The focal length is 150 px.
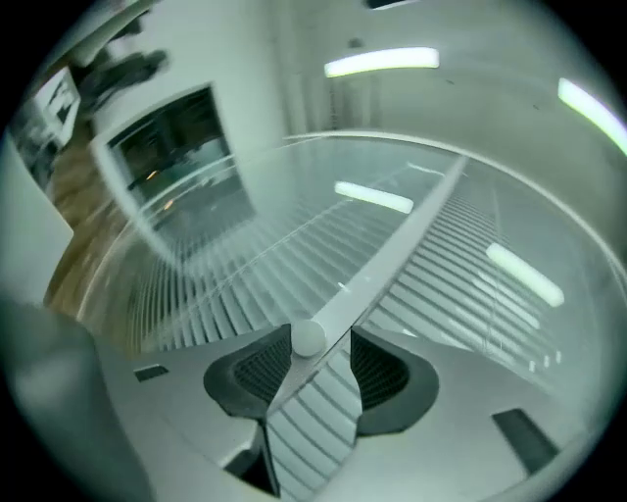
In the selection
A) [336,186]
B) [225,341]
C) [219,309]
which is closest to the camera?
[225,341]

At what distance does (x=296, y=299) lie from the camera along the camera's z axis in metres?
0.186

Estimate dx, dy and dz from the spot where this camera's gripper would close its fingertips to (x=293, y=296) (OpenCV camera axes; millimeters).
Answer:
(-22, 6, 83)

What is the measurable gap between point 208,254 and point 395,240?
0.360 m

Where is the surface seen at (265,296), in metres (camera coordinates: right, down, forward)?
(-0.071, 0.063, 0.197)

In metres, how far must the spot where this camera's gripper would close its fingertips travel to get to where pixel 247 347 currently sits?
0.051

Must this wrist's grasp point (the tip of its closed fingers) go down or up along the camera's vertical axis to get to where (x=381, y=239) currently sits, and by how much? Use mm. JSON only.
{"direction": "up", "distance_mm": 73}

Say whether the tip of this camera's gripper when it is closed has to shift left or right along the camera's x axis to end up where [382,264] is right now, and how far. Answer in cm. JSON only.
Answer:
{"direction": "right", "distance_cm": 8.1}

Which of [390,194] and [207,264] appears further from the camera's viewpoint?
[390,194]

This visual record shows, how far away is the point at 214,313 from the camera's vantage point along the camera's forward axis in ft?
0.620

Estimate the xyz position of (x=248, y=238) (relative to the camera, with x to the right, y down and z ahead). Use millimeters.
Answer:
(-143, -28, 297)

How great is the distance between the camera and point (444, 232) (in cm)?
21.1

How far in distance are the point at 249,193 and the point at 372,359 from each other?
1.820ft

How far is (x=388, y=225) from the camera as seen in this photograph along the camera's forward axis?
0.251m

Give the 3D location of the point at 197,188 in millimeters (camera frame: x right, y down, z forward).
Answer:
(-762, -409, 757)

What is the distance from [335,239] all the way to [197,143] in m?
2.974

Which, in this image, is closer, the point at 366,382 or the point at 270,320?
the point at 366,382

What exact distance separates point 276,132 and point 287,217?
272.5cm

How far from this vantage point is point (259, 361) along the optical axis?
65 mm

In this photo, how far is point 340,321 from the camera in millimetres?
121

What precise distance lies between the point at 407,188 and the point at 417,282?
0.293 metres

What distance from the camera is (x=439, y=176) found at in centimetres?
37.3

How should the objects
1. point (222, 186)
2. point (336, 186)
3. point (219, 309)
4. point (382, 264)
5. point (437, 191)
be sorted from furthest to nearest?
point (222, 186), point (336, 186), point (437, 191), point (219, 309), point (382, 264)

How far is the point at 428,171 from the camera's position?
0.414m

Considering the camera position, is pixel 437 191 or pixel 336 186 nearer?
pixel 437 191

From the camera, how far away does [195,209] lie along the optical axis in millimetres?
499

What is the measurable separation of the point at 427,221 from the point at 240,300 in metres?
0.305
